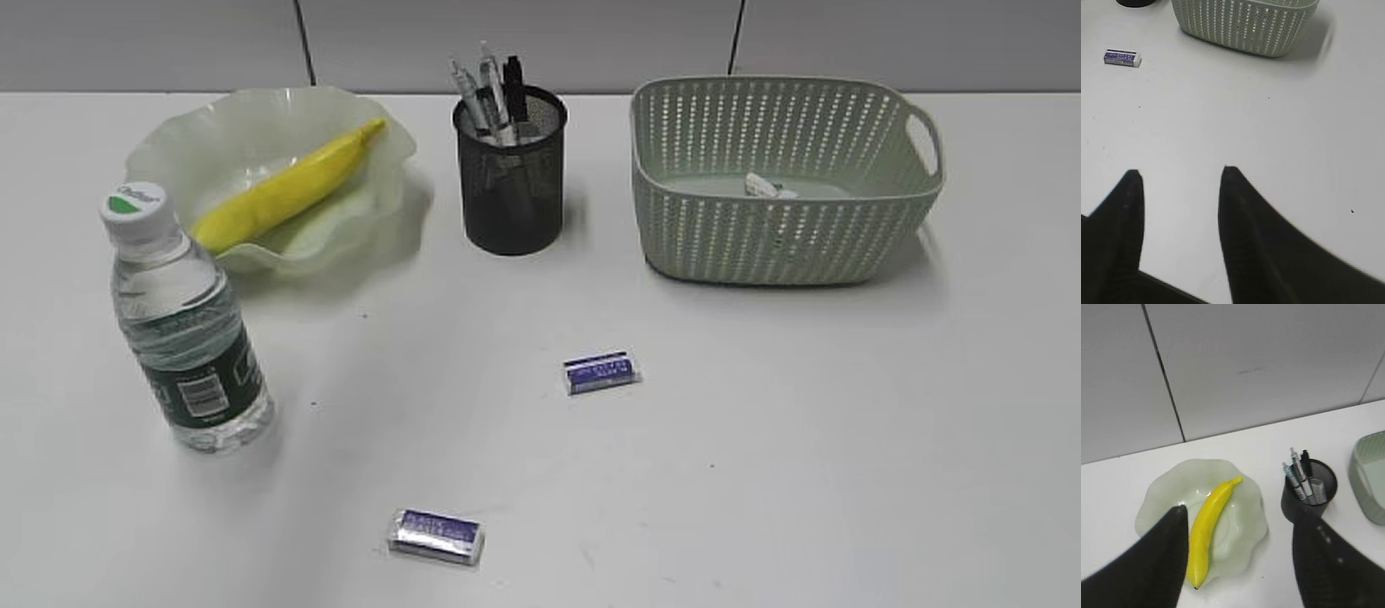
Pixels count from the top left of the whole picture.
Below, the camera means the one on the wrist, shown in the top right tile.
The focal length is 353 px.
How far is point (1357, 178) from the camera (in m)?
0.376
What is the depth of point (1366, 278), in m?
0.064
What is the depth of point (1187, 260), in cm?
32.7
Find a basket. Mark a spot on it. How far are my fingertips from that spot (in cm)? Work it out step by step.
Where the fingertips would meet: at (1182, 196), depth ≈ 12.1 cm
Basket: at (1250, 6), depth ≈ 43.0 cm
Forward = object depth - fingertip depth = 43.0 - 12.1 = 30.9 cm
Right of the fingertips ≈ 7.8 cm
Down from the fingertips ≈ -16.6 cm
Distance = sqrt(forward^2 + right^2 + down^2) = sqrt(30.9^2 + 7.8^2 + (-16.6)^2) = 35.9 cm
